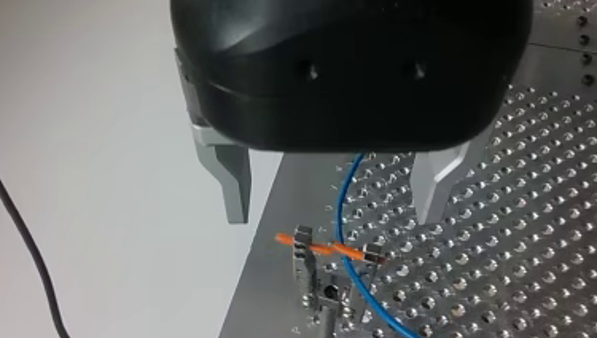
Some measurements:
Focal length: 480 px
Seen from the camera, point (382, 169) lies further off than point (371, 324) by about 78 millimeters.
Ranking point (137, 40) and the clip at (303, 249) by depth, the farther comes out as point (137, 40).
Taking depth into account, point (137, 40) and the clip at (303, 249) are 429 millimeters apart.
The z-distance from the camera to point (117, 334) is 335 millimeters.
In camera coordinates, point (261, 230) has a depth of 368 millimeters.
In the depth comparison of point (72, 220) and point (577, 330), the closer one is point (577, 330).
